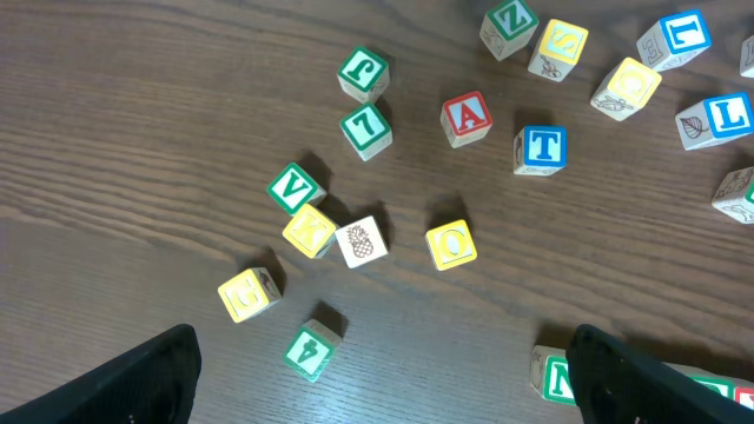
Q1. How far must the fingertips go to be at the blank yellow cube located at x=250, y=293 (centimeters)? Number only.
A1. 20.9

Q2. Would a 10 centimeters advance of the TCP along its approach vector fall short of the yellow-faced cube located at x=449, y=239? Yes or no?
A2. Yes

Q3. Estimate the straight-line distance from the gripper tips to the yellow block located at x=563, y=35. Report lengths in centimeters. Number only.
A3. 29.0

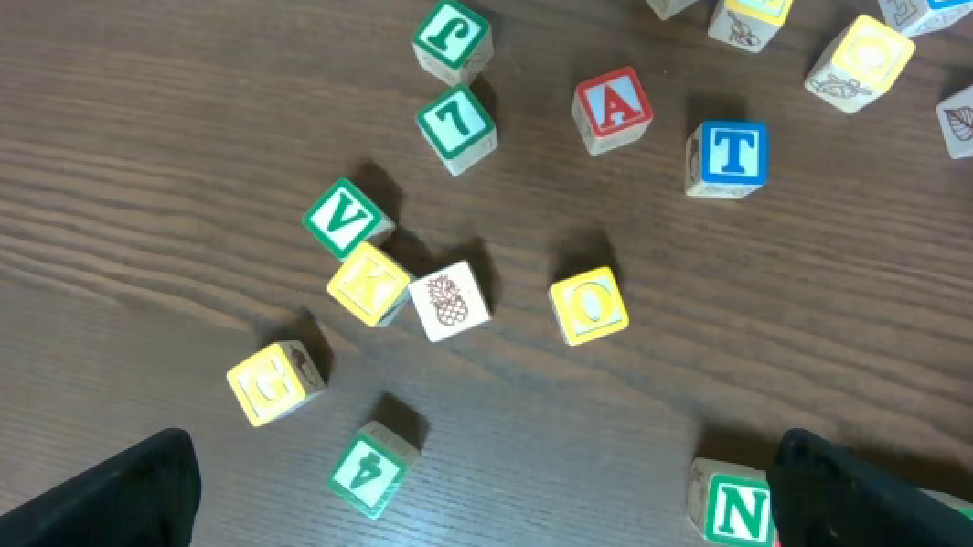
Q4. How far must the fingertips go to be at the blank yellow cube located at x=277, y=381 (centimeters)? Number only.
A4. 20.9

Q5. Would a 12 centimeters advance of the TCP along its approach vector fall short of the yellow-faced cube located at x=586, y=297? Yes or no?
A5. Yes

